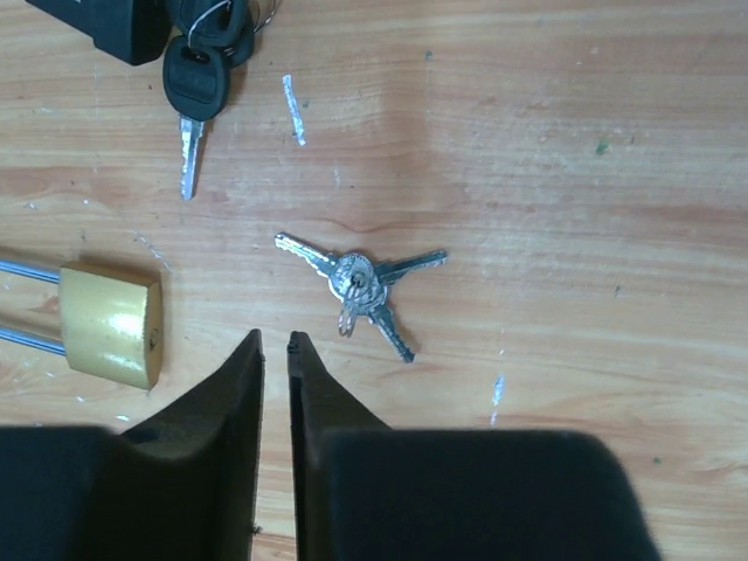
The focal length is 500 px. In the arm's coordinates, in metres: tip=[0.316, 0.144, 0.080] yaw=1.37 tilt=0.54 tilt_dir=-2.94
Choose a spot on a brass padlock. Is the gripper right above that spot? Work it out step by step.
Brass padlock: at (109, 345)
Spot straight below the gripper: (322, 268)
Offset right in the image ≈ -0.098 m
Offset up in the image ≈ -0.042 m
Image right, in the arm's axes = (cos(yaw), sin(yaw)) = (cos(1.37), sin(1.37)) = (0.199, 0.980)
Image up, in the arm's axes = (-sin(yaw), cos(yaw)) = (-0.980, 0.199)
Move = offset right × image right + offset up × image up = -0.098 × (0.199, 0.980) + (-0.042) × (-0.980, 0.199) = (0.022, -0.104) m
Target = tip + move = (0.316, 0.144) + (0.022, -0.104) = (0.338, 0.040) m
Length of the move = √(0.022² + (-0.104)²) = 0.106 m
Lined up (within 0.02 m)? 0.106 ≥ 0.02, so no
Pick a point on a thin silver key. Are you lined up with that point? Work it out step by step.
Thin silver key: at (192, 127)
Spot straight below the gripper: (322, 268)
Offset right in the image ≈ -0.051 m
Offset up in the image ≈ 0.055 m
Image right, in the arm's axes = (cos(yaw), sin(yaw)) = (cos(1.37), sin(1.37)) = (0.199, 0.980)
Image up, in the arm's axes = (-sin(yaw), cos(yaw)) = (-0.980, 0.199)
Move = offset right × image right + offset up × image up = -0.051 × (0.199, 0.980) + 0.055 × (-0.980, 0.199) = (-0.064, -0.039) m
Target = tip + move = (0.316, 0.144) + (-0.064, -0.039) = (0.252, 0.105) m
Length of the move = √((-0.064)² + (-0.039)²) = 0.075 m
Lined up (within 0.02 m)? 0.075 ≥ 0.02, so no
